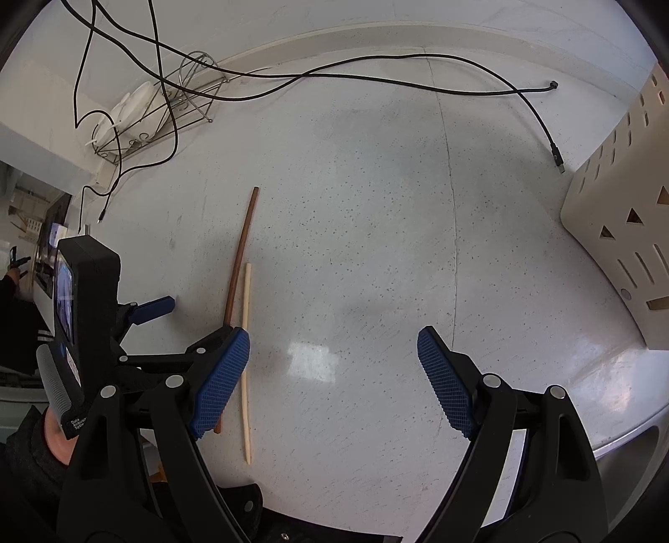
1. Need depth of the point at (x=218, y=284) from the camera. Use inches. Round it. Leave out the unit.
9
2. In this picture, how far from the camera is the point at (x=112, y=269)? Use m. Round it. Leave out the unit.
0.10
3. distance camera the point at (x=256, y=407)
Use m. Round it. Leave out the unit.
0.20
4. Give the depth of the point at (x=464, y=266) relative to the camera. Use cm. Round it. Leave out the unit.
18
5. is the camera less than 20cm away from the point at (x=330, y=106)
no
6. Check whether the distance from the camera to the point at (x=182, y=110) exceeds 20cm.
yes
